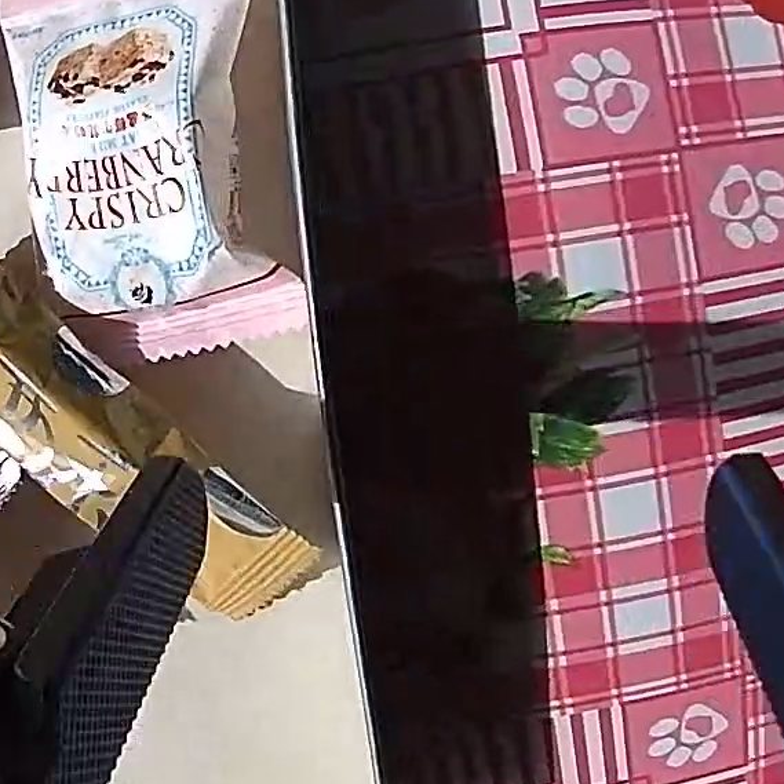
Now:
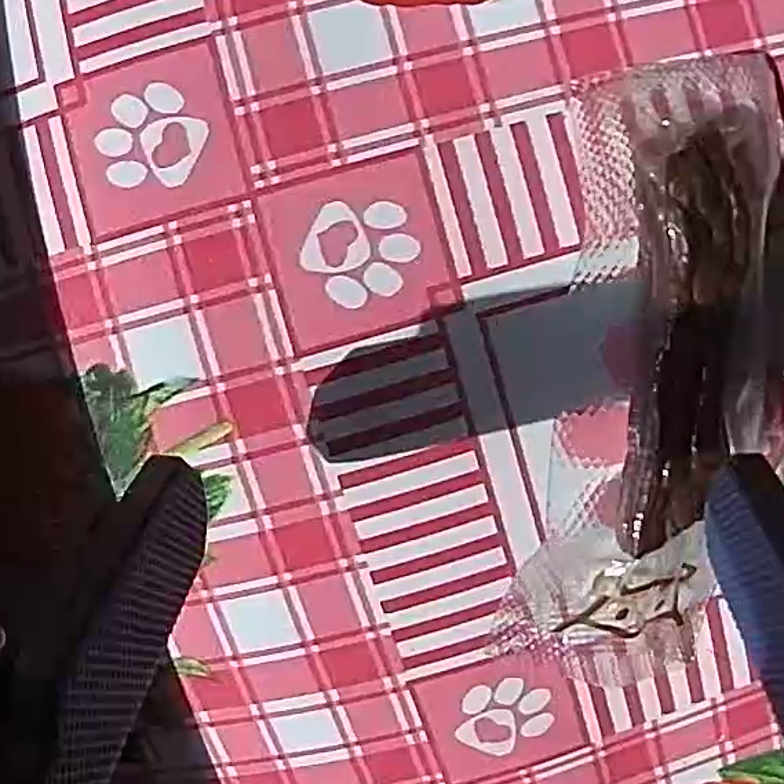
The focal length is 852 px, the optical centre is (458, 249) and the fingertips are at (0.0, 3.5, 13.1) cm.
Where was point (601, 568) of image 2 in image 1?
out of view
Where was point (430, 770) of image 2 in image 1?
[732, 657]
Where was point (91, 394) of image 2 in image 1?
[522, 297]
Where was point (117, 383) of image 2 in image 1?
[550, 290]
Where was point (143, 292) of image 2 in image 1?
[585, 215]
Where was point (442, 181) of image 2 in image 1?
out of view
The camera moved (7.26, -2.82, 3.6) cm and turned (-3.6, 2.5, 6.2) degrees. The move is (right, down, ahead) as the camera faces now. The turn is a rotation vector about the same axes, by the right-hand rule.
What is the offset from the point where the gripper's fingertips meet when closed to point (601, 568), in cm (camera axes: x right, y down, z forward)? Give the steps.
In image 1: out of view, so can't triangulate
Depth ~ 15.4 cm
Right of the camera ~ 2.8 cm
Down from the camera ~ 6.1 cm
From the fingertips = (right, down, depth) - fingertips = (2.8, 6.1, 15.4) - (0.0, 3.5, 13.1) = (2.8, 2.6, 2.3) cm
Between the fingers? no
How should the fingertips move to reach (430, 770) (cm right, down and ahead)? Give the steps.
In image 1: (732, 657)
Lens distortion: too large to triangulate
Depth ~ 15.2 cm
Right of the camera ~ -0.6 cm
Down from the camera ~ 10.8 cm
From the fingertips = (right, down, depth) - fingertips = (-0.6, 10.8, 15.2) - (0.0, 3.5, 13.1) = (-0.6, 7.3, 2.1) cm
Between the fingers? no
